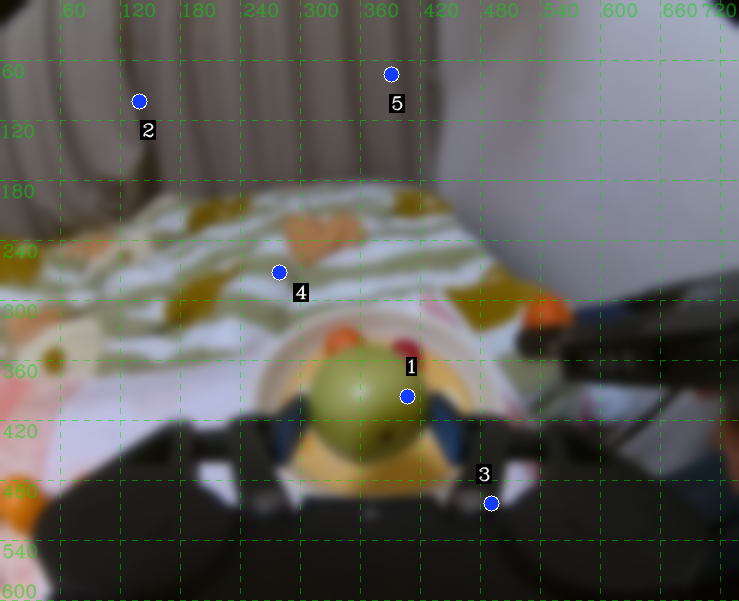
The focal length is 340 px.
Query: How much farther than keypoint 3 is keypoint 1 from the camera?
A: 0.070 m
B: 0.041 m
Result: A
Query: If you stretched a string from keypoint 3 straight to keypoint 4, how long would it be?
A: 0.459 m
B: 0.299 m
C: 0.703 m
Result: C
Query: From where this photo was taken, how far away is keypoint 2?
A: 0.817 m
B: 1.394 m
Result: A
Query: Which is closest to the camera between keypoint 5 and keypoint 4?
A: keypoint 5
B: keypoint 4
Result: B
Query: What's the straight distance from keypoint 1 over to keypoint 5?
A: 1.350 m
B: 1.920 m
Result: A
